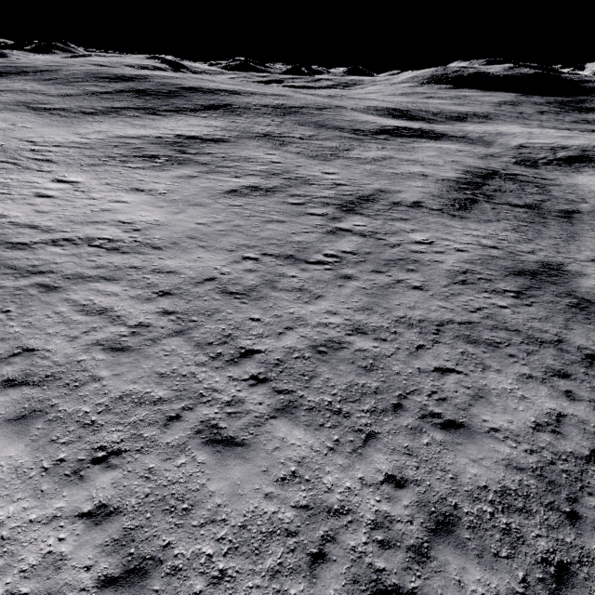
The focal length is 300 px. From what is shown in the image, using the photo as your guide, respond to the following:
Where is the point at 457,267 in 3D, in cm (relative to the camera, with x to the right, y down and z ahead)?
(811, -153, 1504)

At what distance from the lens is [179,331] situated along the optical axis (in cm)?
943

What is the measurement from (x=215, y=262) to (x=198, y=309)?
331 centimetres

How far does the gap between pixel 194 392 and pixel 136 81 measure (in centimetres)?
7913

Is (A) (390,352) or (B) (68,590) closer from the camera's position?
(B) (68,590)

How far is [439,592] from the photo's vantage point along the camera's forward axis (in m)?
5.30

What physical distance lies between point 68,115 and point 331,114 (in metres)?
38.3

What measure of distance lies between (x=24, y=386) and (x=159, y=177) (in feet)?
63.1

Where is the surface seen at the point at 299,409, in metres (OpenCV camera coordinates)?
(0.06, 2.94, 7.80)

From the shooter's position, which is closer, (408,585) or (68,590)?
(68,590)

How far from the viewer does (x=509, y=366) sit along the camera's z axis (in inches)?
393

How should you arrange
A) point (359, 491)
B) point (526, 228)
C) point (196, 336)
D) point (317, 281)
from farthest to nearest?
point (526, 228) → point (317, 281) → point (196, 336) → point (359, 491)

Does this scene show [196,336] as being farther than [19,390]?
Yes

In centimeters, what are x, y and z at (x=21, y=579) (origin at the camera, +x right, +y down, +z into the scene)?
(-423, 433, 457)

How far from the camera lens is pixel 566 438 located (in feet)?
26.5

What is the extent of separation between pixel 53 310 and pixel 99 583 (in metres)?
7.63

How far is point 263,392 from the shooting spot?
8.05 metres

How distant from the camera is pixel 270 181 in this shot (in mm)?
23703

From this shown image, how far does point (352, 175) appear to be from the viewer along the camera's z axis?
1045 inches

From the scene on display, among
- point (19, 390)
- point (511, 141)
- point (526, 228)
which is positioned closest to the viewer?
point (19, 390)

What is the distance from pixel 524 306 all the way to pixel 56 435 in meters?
16.5

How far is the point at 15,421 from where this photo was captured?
21.0ft

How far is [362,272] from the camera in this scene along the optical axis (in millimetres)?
13828
